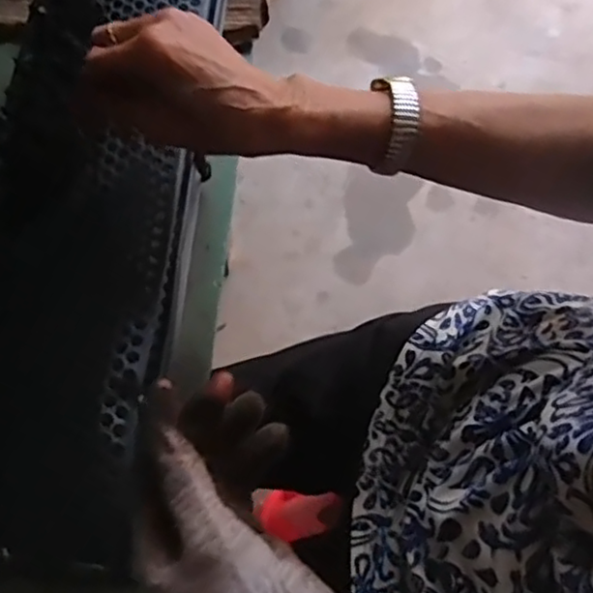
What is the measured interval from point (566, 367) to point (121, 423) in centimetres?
27.9

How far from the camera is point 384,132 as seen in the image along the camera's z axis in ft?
1.29

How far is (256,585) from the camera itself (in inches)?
10.43

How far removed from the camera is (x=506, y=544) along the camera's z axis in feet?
1.21

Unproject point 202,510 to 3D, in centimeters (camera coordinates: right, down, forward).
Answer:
(-4.2, 9.5, 27.3)

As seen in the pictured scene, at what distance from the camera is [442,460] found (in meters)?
0.44

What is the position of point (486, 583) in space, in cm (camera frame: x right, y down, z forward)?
(11.1, 17.0, 37.6)

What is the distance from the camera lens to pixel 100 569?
34.9 cm

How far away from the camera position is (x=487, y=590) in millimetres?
374

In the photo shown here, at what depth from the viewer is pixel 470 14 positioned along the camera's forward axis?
1434 mm

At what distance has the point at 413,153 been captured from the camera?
403 mm

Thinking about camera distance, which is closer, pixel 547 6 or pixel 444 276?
pixel 444 276

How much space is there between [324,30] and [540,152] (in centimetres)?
113.1

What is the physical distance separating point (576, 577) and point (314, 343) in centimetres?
32.6

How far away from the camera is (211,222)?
0.54m

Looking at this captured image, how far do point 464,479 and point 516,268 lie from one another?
0.82m

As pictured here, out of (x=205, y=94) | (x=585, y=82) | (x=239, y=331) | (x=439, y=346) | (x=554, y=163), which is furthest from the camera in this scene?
(x=585, y=82)

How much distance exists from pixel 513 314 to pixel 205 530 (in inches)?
12.26

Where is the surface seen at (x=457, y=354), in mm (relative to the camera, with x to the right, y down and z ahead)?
(121, 45, 494)

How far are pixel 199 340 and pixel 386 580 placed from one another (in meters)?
0.23

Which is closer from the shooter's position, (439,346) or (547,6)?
(439,346)

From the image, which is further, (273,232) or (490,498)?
(273,232)

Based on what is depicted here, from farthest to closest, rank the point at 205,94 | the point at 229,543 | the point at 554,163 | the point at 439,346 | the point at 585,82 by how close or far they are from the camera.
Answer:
the point at 585,82 → the point at 439,346 → the point at 554,163 → the point at 205,94 → the point at 229,543
